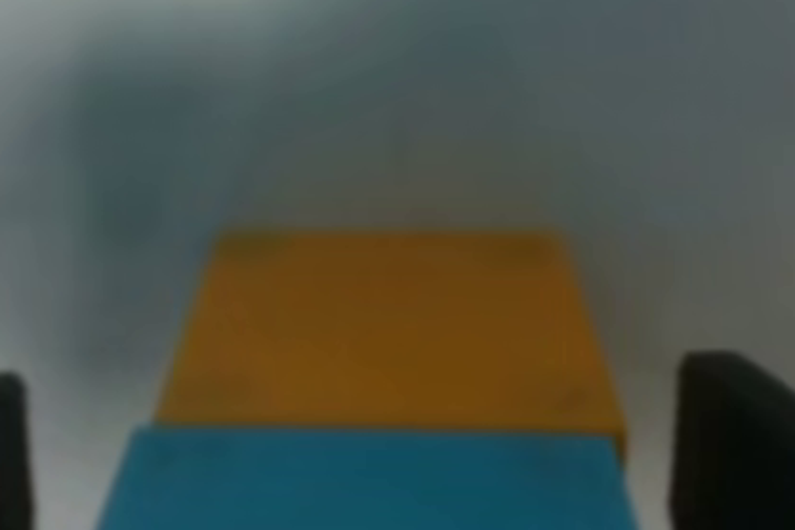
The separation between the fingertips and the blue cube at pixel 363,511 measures 3 cm.
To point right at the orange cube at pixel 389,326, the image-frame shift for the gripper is up.
